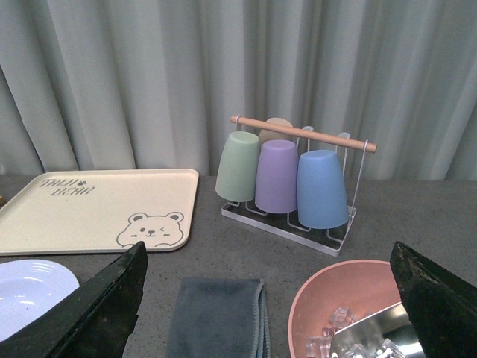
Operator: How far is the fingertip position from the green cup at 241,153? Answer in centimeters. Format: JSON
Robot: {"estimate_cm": 39.0}
